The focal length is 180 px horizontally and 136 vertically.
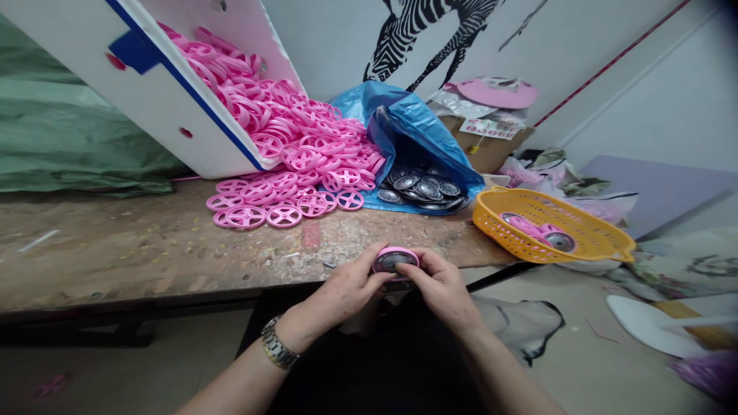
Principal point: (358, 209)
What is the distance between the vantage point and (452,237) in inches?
15.39

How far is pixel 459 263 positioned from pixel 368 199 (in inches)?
10.21

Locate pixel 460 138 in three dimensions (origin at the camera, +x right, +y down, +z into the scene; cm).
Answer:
(52.8, -48.7, 94.8)

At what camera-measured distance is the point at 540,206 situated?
1.488 feet

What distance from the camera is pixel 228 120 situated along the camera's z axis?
0.317 meters

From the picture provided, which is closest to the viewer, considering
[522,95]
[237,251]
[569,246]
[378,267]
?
[378,267]

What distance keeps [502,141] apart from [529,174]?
34.3cm

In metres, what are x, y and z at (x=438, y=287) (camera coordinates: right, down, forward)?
(0.093, 0.120, 0.213)

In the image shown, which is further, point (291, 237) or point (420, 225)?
point (420, 225)

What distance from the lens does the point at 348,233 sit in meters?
0.365

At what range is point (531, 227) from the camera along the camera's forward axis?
0.400m

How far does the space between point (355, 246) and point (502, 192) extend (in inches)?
15.49

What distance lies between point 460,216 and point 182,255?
0.568m

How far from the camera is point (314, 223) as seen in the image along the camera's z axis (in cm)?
37.9

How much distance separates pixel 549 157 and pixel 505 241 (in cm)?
175.1

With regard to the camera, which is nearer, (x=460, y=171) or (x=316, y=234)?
(x=316, y=234)

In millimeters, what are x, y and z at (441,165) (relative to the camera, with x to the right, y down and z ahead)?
(238, -171, 530)

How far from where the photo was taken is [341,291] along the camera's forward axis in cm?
20.6

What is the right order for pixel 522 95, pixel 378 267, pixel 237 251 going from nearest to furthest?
pixel 378 267 → pixel 237 251 → pixel 522 95

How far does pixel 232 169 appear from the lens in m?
0.398

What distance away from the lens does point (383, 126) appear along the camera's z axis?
410 mm

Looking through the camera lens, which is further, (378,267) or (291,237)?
(291,237)

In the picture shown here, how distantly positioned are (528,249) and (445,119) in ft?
3.248
